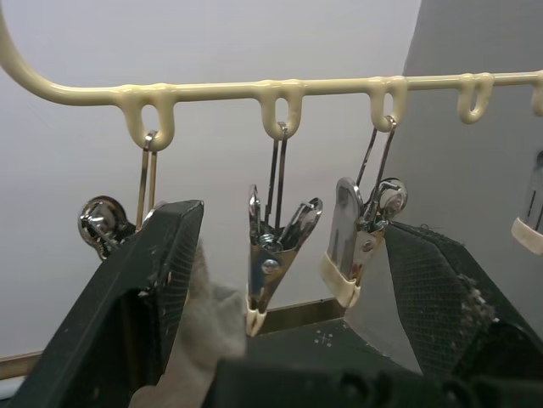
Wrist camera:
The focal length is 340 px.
**Question:** What's the distance to point (368, 239) from the camera position (millimetres)? Leave out the unit.
**Answer:** 176

**Question:** distance camera point (517, 361)
(Unit: millimetres) Leave out the unit.
**Answer:** 61

**Question:** Depth estimate for point (140, 239), please. (Unit: millimetres) Leave out the unit.
**Answer:** 74

**Question:** What distance is point (168, 355) from the camera at (millimetres)? Leave out the unit.
**Answer:** 72

**Question:** Compute the depth of point (516, 349) in camera coordinates. (Unit: millimetres) Leave out the unit.
**Answer:** 61

**Question:** If I'm looking through this camera, how far away is point (427, 351) (millimetres)? Leave out the unit.
**Answer:** 78

